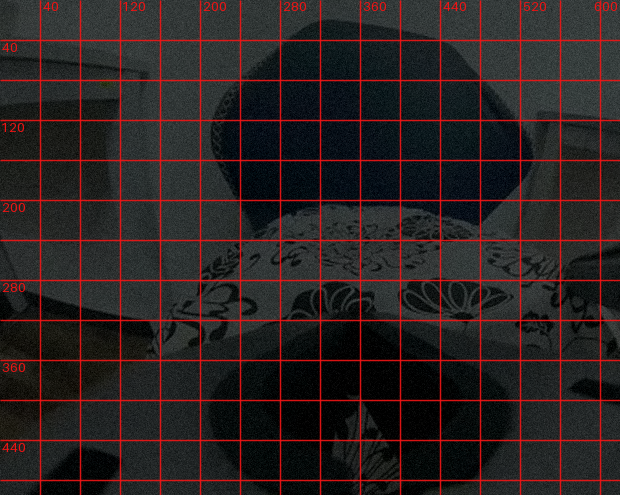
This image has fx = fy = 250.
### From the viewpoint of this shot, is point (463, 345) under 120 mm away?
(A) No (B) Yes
(B)

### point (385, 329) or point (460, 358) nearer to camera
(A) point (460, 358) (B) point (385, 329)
(A)

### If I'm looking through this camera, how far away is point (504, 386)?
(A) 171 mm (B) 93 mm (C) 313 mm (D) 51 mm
(D)

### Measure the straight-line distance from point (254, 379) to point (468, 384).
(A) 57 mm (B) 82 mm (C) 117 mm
(A)

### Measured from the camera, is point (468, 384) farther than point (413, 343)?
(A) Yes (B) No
(B)

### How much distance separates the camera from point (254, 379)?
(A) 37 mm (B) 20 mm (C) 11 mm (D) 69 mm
(D)

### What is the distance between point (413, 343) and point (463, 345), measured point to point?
18 mm

